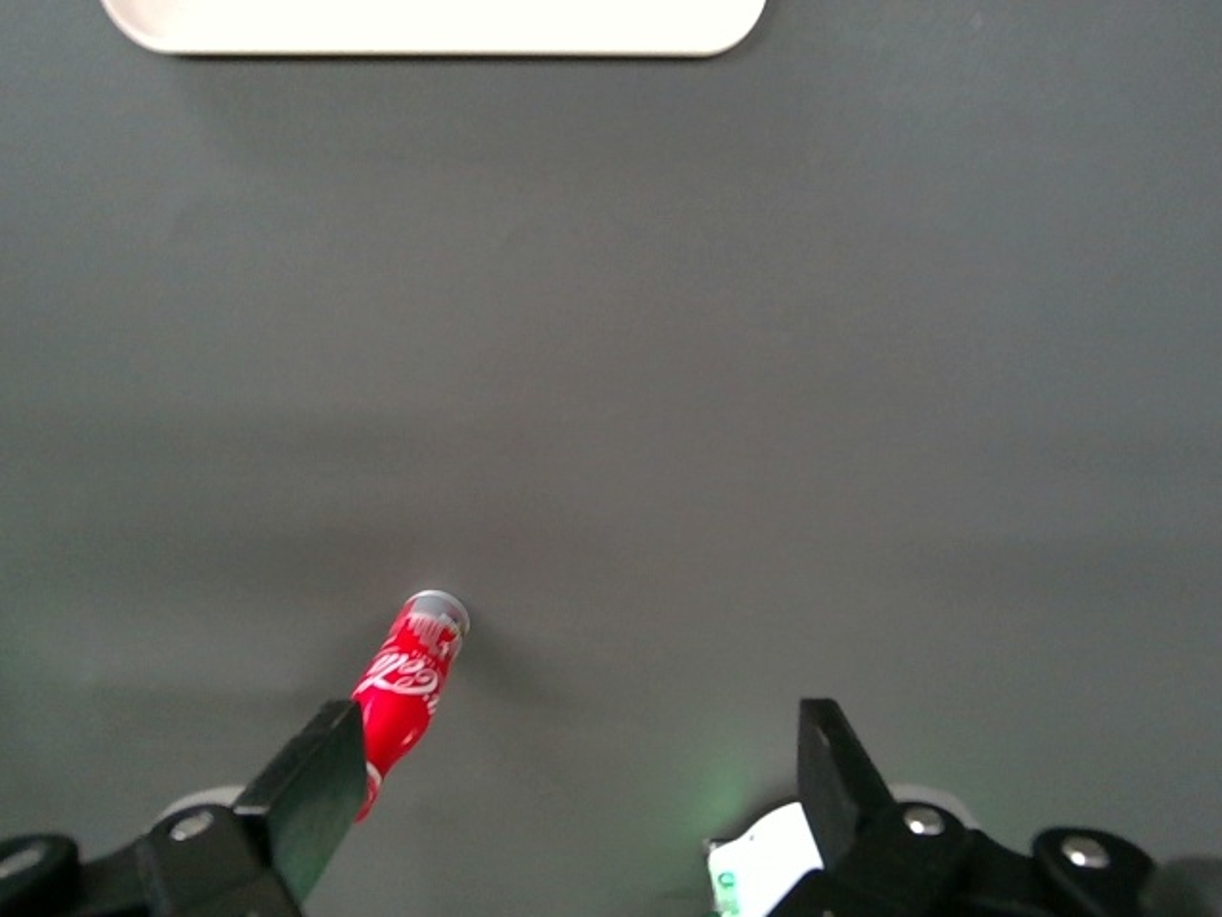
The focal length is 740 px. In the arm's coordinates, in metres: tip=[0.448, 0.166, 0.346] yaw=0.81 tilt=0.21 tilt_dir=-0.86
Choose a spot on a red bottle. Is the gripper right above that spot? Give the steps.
Red bottle: pixel (396, 692)
Going straight down, the gripper lands at: (616, 360)
Gap right in the picture ~ -0.141 m
Gap up in the picture ~ -0.185 m
Picture right, in the arm's axes = (cos(yaw), sin(yaw)) = (cos(0.81), sin(0.81)) = (0.689, 0.724)
Picture up, in the arm's axes = (-sin(yaw), cos(yaw)) = (-0.724, 0.689)
Move = gap right * picture right + gap up * picture up = -0.141 * (0.689, 0.724) + (-0.185) * (-0.724, 0.689) = (0.037, -0.230) m
New position = tip + move = (0.448, 0.166) + (0.037, -0.230) = (0.485, -0.064) m
Length of the move = sqrt(0.037**2 + (-0.230)**2) = 0.233 m
Lined up (within 0.02 m)? 0.233 >= 0.02, so no
